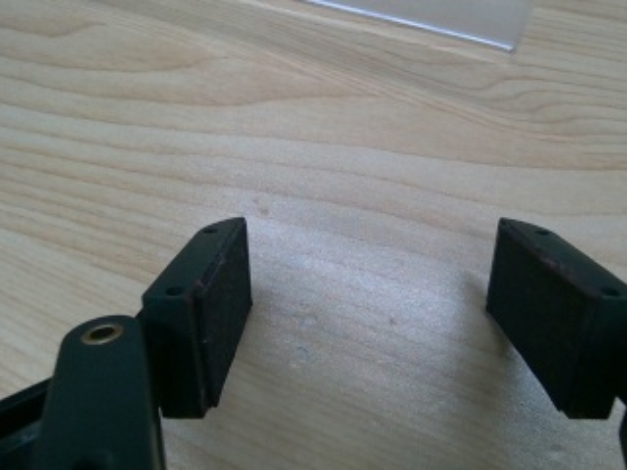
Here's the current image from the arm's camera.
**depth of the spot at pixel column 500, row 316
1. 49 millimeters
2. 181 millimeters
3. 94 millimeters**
3

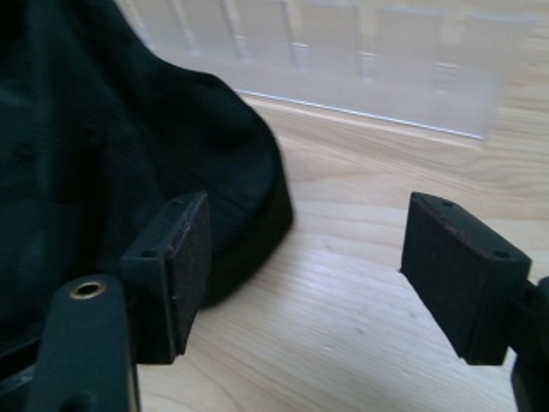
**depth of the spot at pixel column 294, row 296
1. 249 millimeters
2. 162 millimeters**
2

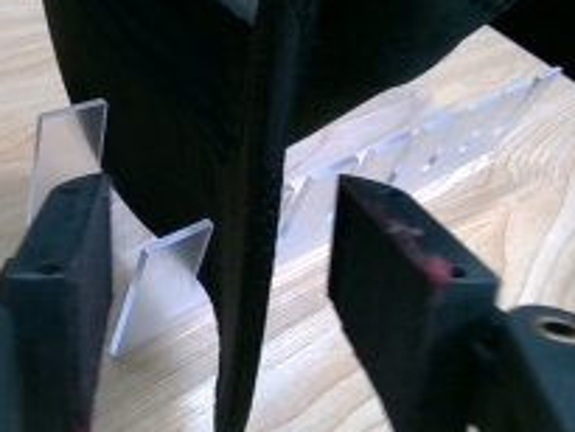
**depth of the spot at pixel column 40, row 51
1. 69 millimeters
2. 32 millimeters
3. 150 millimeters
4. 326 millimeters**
4

